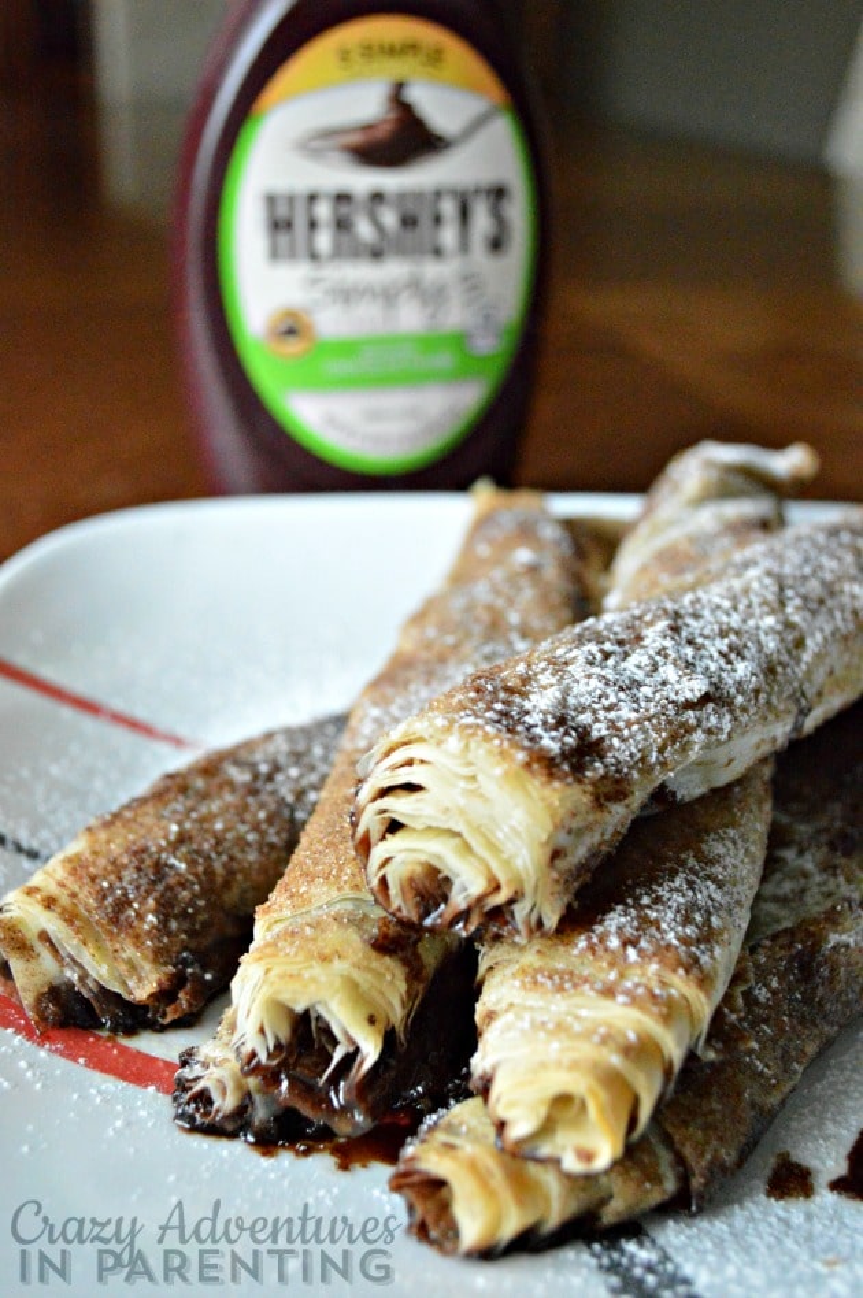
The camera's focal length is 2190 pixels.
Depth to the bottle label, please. 52.3 cm
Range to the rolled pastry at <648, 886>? 35.8 cm
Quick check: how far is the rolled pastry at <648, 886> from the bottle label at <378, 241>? 21.9 cm
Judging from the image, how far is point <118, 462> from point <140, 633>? 11.0 cm
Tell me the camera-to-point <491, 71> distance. 51.5 cm
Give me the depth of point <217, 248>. 51.9 cm
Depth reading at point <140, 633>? 48.6 cm
